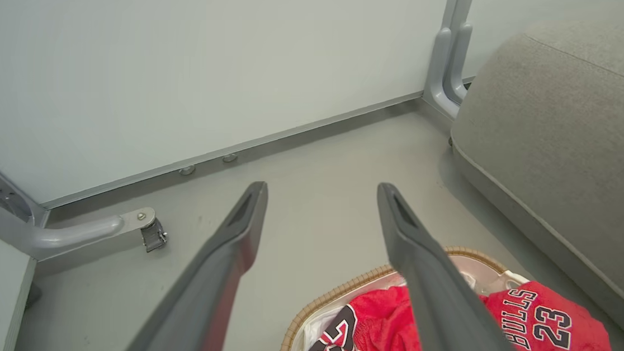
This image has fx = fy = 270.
1. Can you tell if the point at 393,311 is closer to the camera than the point at 44,299? Yes or no?
Yes.
2. The point at 393,311 to the point at 88,184, how far? [mm]
660 mm.
3. the depth at the point at 587,306? [mm]
404 mm.
4. Quick one: depth of the point at 88,184? [mm]
574 mm.
